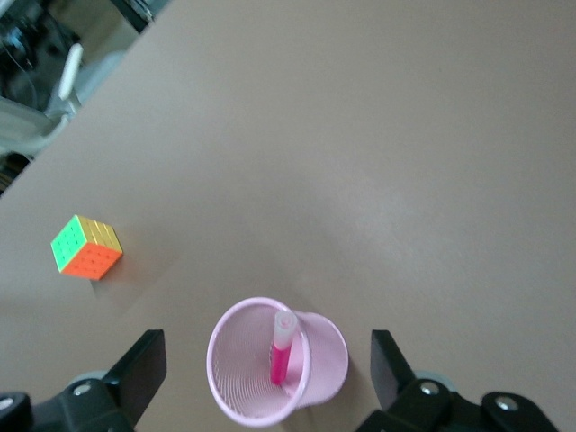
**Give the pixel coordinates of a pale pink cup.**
(x=319, y=370)

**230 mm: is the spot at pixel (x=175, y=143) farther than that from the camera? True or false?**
true

